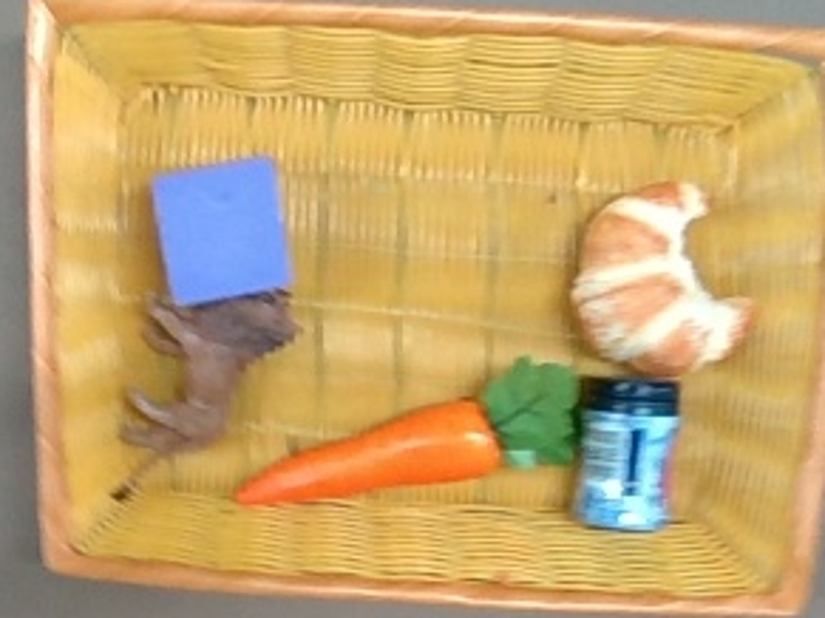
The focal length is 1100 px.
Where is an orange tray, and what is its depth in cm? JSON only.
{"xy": [443, 585], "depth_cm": 56.1}
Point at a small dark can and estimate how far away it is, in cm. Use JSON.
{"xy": [625, 454], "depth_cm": 56.2}
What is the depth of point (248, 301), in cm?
56.2
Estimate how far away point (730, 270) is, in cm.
57.1
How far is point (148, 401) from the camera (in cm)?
58.5
